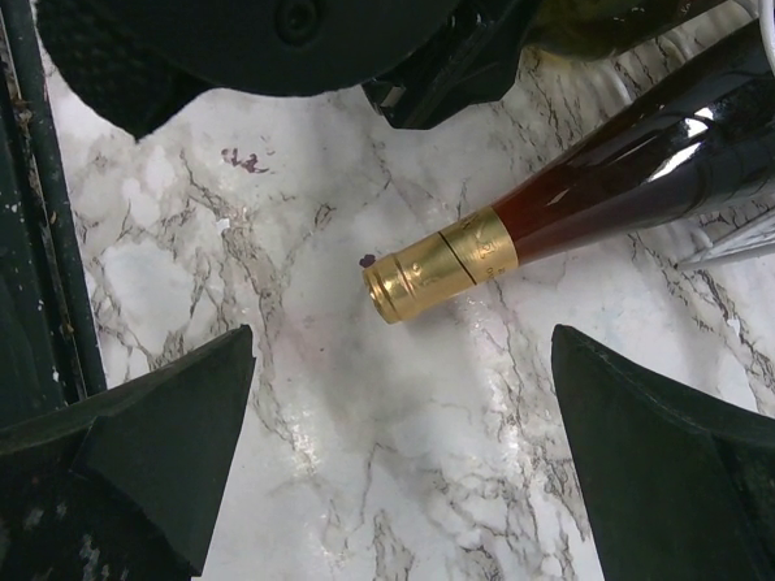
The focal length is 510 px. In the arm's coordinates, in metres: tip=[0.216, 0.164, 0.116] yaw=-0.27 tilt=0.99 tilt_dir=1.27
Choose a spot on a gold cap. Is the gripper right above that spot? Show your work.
Gold cap: pixel (436, 265)
Where the gripper would land: (400, 338)
Error right in the picture ≈ 0.015 m
Error up in the picture ≈ 0.030 m
Picture right, in the arm's axes = (cos(yaw), sin(yaw)) = (cos(-0.27), sin(-0.27)) = (0.964, -0.267)
Picture up, in the arm's axes = (-sin(yaw), cos(yaw)) = (0.267, 0.964)
Move = error right × picture right + error up × picture up = 0.015 × (0.964, -0.267) + 0.030 × (0.267, 0.964) = (0.022, 0.025) m
Goal = tip + move = (0.216, 0.164) + (0.022, 0.025) = (0.238, 0.189) m
Length of the move = √(0.022² + 0.025²) = 0.033 m
Lined up (within 0.02 m)? 0.033 ≥ 0.02, so no
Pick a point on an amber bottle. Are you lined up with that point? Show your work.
Amber bottle: pixel (652, 165)
Where the gripper would land: (400, 338)
Error right in the picture ≈ 0.102 m
Error up in the picture ≈ 0.069 m
Picture right, in the arm's axes = (cos(yaw), sin(yaw)) = (cos(-0.27), sin(-0.27)) = (0.964, -0.267)
Picture up, in the arm's axes = (-sin(yaw), cos(yaw)) = (0.267, 0.964)
Move = error right × picture right + error up × picture up = 0.102 × (0.964, -0.267) + 0.069 × (0.267, 0.964) = (0.117, 0.039) m
Goal = tip + move = (0.216, 0.164) + (0.117, 0.039) = (0.333, 0.203) m
Length of the move = √(0.117² + 0.039²) = 0.123 m
Lined up (within 0.02 m)? 0.123 ≥ 0.02, so no
